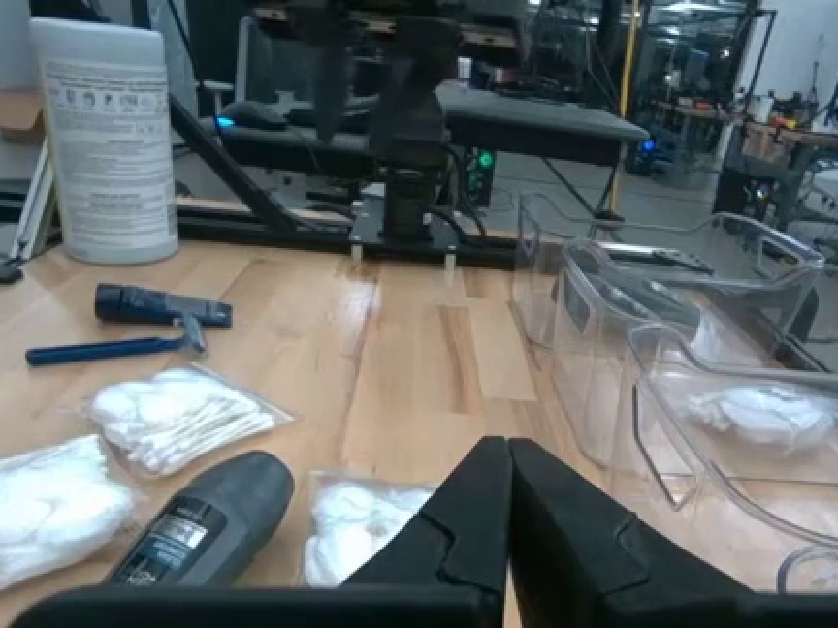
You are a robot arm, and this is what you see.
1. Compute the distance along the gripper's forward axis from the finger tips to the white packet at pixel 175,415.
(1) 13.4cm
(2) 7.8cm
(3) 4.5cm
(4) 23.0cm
(4)
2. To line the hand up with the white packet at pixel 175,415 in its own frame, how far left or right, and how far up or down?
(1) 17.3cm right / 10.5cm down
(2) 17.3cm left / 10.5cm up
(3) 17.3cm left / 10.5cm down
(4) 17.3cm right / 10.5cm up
(3)
